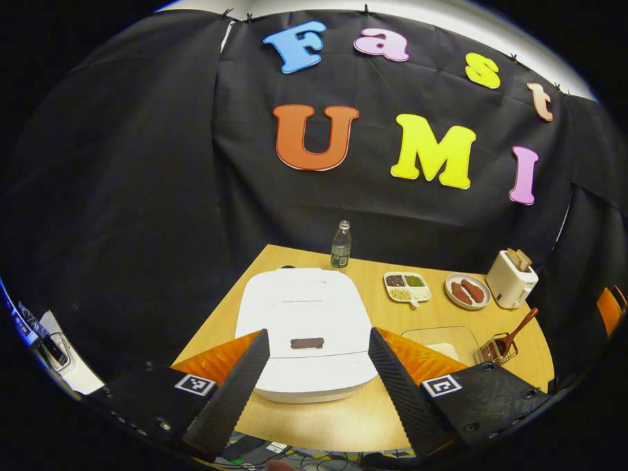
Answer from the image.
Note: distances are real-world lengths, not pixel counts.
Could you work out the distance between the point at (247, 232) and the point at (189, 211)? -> About 11.0 inches
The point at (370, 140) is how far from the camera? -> About 27.3 inches
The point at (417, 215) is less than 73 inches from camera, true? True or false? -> True
